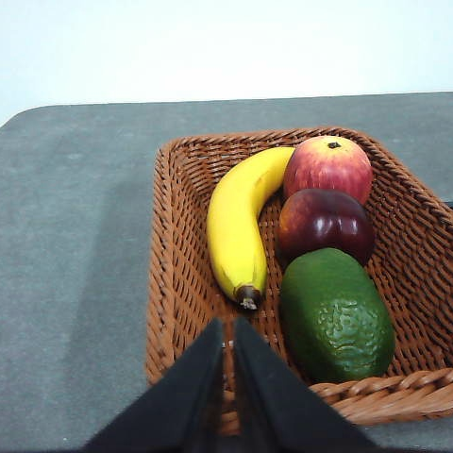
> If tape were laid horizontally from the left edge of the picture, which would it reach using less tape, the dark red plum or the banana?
The banana.
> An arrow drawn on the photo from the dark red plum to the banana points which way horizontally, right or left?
Left.
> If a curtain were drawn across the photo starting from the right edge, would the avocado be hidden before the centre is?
Yes.
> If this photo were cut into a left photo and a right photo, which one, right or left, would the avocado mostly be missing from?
Left.
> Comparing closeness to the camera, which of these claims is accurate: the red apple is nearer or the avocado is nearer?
The avocado is nearer.
